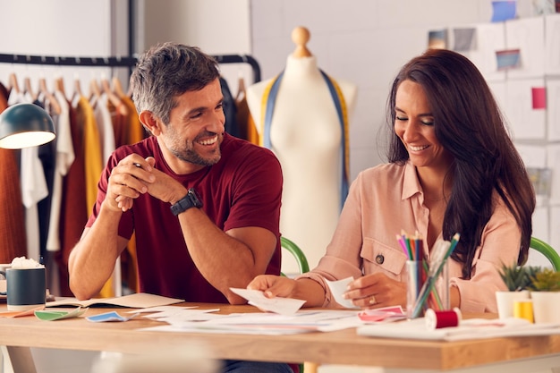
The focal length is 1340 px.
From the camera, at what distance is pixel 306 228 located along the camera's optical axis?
5.19 meters

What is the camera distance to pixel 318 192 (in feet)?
16.9

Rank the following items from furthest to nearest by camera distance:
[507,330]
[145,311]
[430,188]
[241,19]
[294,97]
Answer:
1. [241,19]
2. [294,97]
3. [430,188]
4. [145,311]
5. [507,330]

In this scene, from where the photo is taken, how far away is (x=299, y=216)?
205 inches

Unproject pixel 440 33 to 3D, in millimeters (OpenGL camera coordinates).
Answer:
(688, 656, -5747)

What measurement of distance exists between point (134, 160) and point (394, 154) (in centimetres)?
70

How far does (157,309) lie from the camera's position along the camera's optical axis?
2828 millimetres

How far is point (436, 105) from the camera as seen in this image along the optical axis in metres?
3.11

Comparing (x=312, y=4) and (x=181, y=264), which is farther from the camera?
(x=312, y=4)

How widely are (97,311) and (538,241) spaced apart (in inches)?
46.6

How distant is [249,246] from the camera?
326cm

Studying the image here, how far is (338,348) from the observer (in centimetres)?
196

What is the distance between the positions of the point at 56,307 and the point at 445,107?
3.26ft

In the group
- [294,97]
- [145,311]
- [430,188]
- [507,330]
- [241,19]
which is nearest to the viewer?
[507,330]

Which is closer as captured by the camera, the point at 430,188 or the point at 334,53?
the point at 430,188

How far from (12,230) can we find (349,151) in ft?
4.80

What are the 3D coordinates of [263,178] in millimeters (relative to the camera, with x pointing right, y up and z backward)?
(-42, 20, -3396)

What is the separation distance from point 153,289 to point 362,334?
1418 mm

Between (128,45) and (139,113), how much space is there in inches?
131

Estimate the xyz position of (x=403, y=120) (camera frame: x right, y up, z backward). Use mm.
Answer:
(295, 157, -3188)

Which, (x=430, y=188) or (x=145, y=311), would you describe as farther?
(x=430, y=188)

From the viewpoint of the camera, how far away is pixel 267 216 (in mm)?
3320

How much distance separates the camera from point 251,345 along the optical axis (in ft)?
6.81
